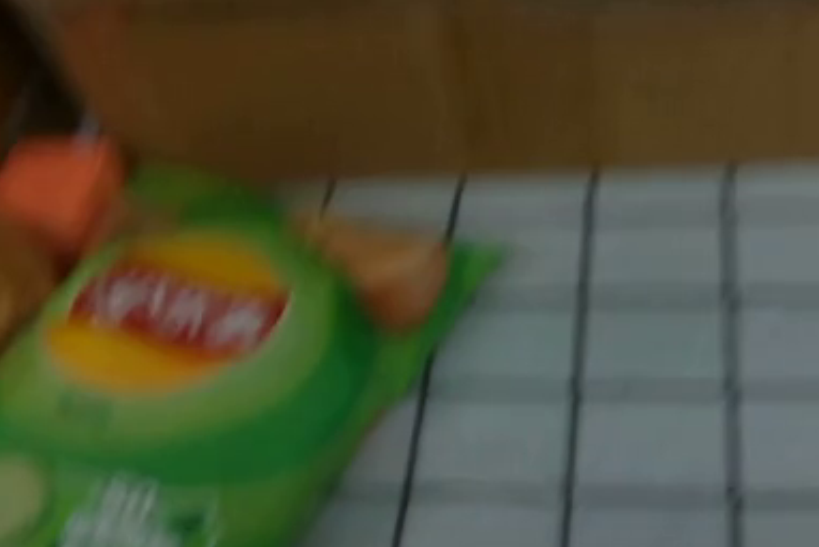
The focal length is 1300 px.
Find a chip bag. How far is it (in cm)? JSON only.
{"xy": [99, 515], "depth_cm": 32.5}
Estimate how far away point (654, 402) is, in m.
0.40
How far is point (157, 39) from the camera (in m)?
0.40
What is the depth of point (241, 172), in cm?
45.5
